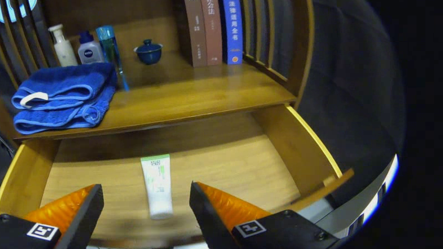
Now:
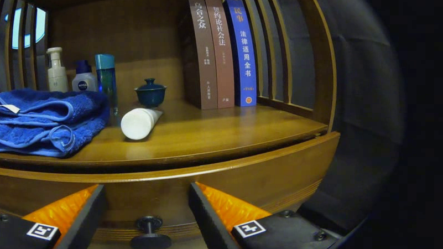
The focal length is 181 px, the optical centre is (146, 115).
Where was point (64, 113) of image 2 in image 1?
[86, 93]
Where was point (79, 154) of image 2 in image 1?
[104, 122]
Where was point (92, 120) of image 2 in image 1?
[105, 90]
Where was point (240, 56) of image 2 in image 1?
[228, 23]
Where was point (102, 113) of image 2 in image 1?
[111, 80]
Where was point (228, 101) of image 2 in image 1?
[216, 60]
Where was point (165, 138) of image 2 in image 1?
[166, 100]
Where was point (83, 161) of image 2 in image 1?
[107, 128]
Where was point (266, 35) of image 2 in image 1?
[255, 5]
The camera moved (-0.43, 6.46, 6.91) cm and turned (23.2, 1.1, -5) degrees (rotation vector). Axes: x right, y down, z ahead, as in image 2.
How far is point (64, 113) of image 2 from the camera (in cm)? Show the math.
Same point in image 1: (86, 93)
Lens distortion: too large to triangulate
Depth ≈ 19.9 cm
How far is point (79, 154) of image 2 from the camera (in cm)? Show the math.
Same point in image 1: (104, 122)
Lens distortion: too large to triangulate
Depth ≈ 18.0 cm
